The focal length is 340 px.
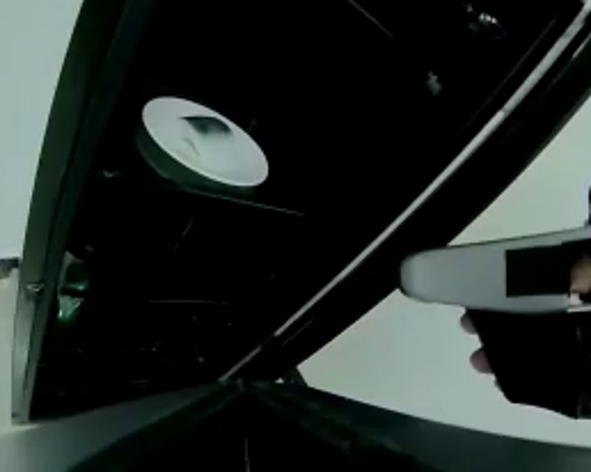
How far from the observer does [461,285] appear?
14.7 centimetres

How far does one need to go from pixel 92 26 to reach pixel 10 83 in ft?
1.222

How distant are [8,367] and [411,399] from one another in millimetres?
919

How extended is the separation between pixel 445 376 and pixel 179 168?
2.419 ft

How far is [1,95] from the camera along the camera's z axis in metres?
0.355

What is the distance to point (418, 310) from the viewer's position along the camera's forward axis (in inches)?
30.20

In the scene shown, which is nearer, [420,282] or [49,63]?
[420,282]

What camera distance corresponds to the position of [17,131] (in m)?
0.413

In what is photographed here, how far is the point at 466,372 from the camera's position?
716 mm

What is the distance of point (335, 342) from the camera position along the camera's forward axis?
2.924ft

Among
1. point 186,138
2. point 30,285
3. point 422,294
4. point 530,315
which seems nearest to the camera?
point 530,315

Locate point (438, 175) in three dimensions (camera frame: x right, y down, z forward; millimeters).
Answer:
(159, -65, 372)

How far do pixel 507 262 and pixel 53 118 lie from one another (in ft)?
0.791

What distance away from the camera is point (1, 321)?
0.600 meters

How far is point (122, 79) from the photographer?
0.540 ft

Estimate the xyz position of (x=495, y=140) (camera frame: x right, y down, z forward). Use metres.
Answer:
(0.210, -0.095, 0.335)

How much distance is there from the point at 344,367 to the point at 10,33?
0.966 meters

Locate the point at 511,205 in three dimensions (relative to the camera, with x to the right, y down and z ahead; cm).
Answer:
(42.4, -5.6, 63.6)

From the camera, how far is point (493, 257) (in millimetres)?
139

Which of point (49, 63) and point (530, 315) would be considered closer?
point (530, 315)

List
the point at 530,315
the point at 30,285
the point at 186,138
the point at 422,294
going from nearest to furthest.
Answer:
1. the point at 530,315
2. the point at 422,294
3. the point at 30,285
4. the point at 186,138

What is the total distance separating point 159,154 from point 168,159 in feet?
0.033
